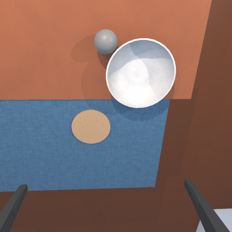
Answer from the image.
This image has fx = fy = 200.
(1) Please tell me the depth of the point at [31, 227] as seen from the camera. In millimetres, please.
Solution: 1844
(2) Could you estimate how far the coaster at [91, 126] is from the camera, in millimetres?
Solution: 462
(3) Say which is more distant from the camera: the ball at [105, 41] or the bowl at [140, 73].
Solution: bowl
(4) How much distance separates the camera from the point at [8, 184], in millimetres?
Solution: 529
(5) Tell me the distance between the camera and the point at [218, 213]. In millimetres, please.
Solution: 1874
